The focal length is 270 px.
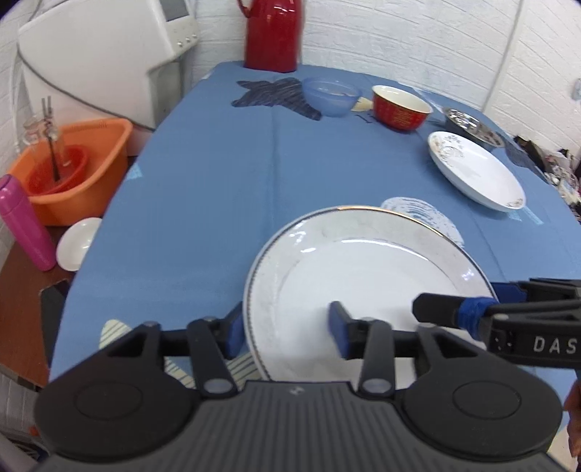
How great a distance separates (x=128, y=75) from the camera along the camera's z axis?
411 millimetres

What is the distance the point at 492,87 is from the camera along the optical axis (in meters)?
0.657

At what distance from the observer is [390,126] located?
1.384 ft

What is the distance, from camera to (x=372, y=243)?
8.08 inches

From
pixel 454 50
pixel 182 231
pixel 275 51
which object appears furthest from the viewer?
pixel 454 50

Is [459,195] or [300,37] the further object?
[300,37]

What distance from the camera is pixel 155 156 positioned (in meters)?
0.287

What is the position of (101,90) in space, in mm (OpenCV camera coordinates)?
(-451, -341, 418)

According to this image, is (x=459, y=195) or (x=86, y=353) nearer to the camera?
(x=86, y=353)

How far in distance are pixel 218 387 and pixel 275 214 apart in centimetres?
20.0

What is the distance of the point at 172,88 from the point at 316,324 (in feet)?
2.421

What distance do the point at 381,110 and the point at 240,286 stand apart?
36.2 cm

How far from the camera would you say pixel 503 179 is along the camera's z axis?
13.82 inches

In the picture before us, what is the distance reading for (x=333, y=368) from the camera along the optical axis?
14.4 centimetres

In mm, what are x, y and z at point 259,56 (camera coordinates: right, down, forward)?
(-96, -437, 529)

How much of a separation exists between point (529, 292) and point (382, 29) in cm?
76.1

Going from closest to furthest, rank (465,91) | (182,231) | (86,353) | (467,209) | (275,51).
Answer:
(86,353) < (182,231) < (467,209) < (275,51) < (465,91)

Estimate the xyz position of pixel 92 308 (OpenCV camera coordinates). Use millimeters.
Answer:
(-163, 53, 162)

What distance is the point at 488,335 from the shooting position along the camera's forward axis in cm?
10.0

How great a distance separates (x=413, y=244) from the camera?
8.01 inches

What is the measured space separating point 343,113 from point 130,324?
413 mm

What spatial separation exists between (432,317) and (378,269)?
5.8 centimetres

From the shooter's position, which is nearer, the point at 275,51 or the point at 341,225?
the point at 341,225
